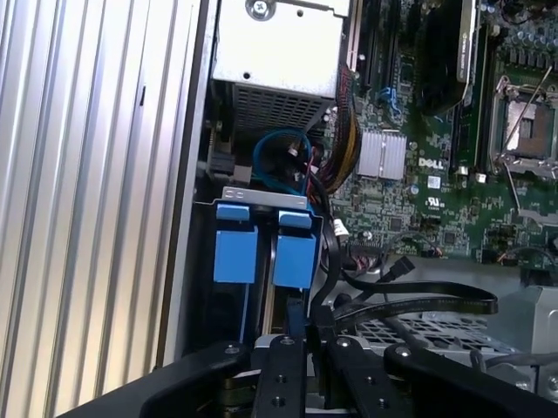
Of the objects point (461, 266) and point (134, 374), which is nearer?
point (134, 374)

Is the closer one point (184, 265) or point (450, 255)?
point (184, 265)

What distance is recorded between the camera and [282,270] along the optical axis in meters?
0.177

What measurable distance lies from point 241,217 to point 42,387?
276mm

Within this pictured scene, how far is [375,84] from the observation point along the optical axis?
326 millimetres

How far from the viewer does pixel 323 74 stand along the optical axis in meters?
0.172

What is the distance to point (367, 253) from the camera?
319 mm

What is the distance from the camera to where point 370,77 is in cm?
31.7

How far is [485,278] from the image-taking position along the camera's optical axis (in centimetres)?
35.3

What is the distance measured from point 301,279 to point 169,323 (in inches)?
2.64

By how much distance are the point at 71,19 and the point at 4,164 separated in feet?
0.474

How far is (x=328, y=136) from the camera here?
0.311 meters

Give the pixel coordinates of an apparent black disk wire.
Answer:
(419, 305)

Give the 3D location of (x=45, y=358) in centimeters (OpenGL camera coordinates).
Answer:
(-20.7, -12.9, -30.1)

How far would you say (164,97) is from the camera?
0.325 m

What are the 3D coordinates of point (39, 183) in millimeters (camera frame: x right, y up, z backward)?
(-214, 26, -304)

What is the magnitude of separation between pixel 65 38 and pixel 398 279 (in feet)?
1.269

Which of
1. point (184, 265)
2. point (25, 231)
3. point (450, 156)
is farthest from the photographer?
point (450, 156)
